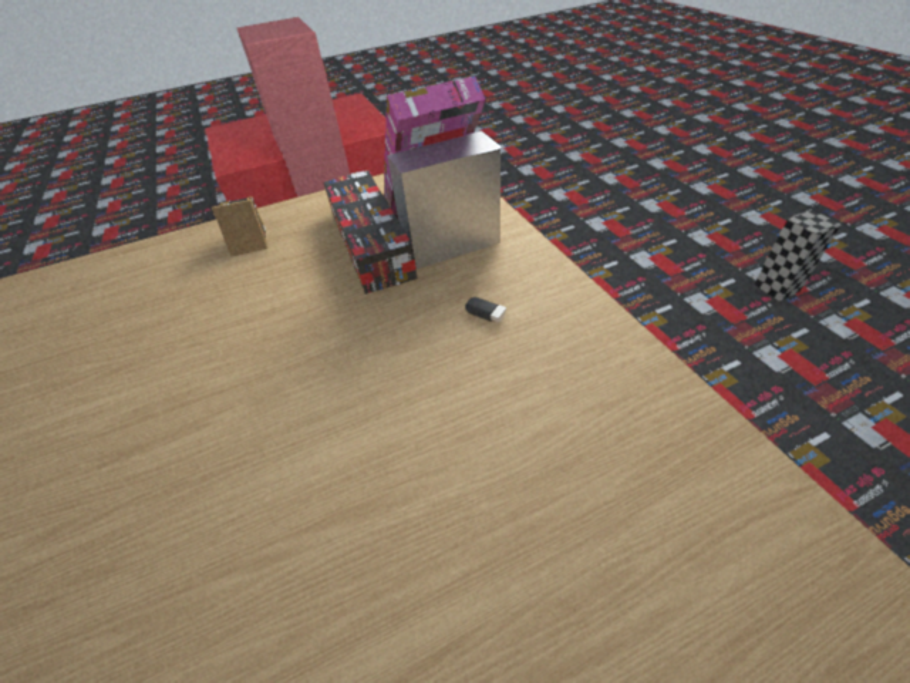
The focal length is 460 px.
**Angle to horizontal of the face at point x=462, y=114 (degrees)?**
56 deg

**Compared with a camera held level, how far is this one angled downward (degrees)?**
46 deg

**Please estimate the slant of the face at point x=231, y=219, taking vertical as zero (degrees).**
21 deg

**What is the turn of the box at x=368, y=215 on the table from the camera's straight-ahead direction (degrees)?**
18 deg

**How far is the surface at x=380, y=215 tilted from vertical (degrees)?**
90 deg

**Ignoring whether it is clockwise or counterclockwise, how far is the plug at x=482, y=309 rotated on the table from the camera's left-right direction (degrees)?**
32 deg

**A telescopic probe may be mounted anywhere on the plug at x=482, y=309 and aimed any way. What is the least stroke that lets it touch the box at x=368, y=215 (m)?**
0.097 metres

